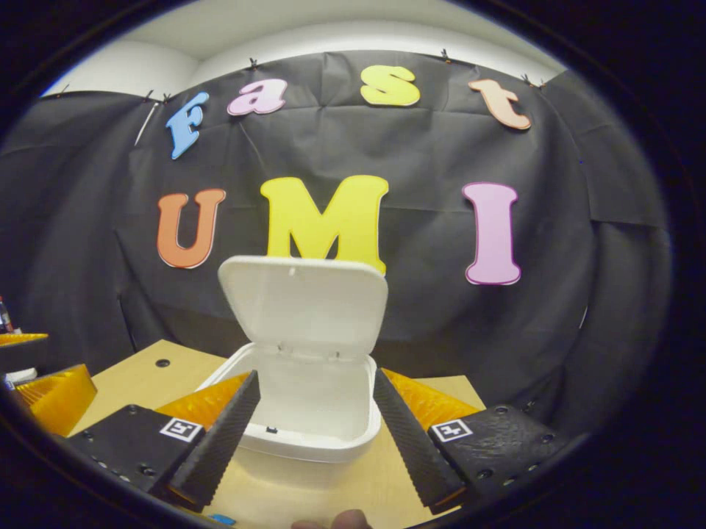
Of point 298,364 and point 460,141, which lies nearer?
point 298,364

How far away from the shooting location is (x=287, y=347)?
32.4 centimetres

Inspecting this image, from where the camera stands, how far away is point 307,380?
12.86 inches

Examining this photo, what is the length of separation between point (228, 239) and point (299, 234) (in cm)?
22.7

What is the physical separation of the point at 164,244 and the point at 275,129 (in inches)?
23.31

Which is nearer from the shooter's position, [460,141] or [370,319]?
[370,319]

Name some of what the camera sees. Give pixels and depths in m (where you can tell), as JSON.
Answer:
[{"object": "white garbage bin", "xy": [317, 433]}, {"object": "wooden bench", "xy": [140, 382], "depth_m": 0.377}]

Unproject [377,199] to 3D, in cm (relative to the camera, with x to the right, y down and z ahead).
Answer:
(6.7, -18.9, 58.1)

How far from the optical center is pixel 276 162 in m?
0.60

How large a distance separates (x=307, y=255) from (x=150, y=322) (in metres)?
0.77

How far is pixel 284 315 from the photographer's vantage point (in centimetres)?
28.6

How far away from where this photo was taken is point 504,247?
0.51 metres

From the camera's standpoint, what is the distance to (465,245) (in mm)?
544

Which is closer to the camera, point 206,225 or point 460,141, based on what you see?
point 460,141

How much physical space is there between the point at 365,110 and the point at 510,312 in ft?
2.60

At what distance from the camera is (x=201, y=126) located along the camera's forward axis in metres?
0.60

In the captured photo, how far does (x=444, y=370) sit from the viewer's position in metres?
0.63

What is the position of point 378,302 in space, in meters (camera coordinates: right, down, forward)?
(0.030, 0.050, 0.269)
